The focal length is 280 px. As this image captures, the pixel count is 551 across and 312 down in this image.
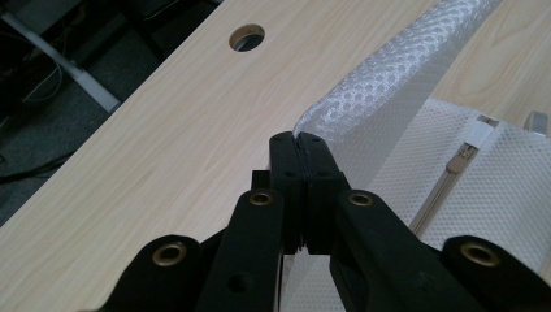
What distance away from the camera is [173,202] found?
289mm

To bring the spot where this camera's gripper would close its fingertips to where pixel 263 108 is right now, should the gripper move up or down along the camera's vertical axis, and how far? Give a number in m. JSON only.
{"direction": "up", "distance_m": 0.055}

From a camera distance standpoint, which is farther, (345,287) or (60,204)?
(60,204)

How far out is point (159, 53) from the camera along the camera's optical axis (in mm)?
1005

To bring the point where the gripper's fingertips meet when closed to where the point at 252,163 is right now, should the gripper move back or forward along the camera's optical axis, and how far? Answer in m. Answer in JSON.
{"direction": "forward", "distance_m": 0.176}

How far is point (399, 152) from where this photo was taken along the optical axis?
259mm

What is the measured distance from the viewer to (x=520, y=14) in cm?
29.4

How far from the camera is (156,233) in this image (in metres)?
0.28

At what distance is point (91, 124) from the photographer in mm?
1164

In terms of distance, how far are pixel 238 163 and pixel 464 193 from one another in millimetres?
206

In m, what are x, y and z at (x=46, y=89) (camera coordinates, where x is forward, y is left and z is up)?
(1.324, 1.087, 0.318)

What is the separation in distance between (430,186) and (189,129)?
253 mm

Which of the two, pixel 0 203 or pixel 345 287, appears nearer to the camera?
pixel 345 287

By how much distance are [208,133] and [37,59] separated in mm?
1648

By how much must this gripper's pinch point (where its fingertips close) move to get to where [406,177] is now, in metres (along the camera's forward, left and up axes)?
(0.137, -0.105, -0.017)

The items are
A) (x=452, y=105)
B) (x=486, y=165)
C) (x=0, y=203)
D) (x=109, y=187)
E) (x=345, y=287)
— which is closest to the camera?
(x=345, y=287)

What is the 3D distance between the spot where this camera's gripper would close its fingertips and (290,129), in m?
0.19

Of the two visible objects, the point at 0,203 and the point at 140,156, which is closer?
the point at 140,156

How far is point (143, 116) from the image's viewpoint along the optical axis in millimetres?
346

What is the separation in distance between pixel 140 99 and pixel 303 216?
341 millimetres

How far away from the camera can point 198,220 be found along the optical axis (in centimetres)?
27.6

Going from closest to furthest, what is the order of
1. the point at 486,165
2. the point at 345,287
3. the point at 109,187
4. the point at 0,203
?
1. the point at 345,287
2. the point at 486,165
3. the point at 109,187
4. the point at 0,203

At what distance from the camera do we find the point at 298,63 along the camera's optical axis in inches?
12.93

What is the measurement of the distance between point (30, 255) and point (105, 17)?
5.119ft

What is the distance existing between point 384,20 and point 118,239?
37.9 centimetres

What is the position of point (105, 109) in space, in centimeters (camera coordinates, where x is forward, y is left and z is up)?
(116.9, 70.8, 19.4)

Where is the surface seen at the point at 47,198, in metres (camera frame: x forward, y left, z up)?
(0.325, 0.265, -0.049)
